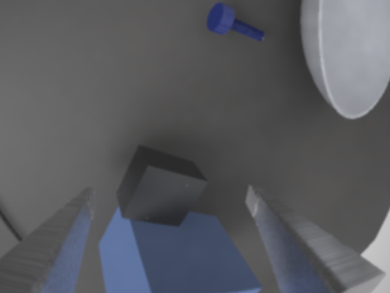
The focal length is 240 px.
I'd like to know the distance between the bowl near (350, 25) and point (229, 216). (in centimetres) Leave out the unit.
23.1
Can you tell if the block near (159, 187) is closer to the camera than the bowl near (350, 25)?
yes
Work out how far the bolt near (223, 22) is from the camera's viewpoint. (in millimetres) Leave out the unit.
124
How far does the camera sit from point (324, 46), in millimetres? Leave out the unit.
183
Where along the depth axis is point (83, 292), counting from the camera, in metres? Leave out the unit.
0.213
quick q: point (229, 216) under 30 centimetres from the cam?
yes
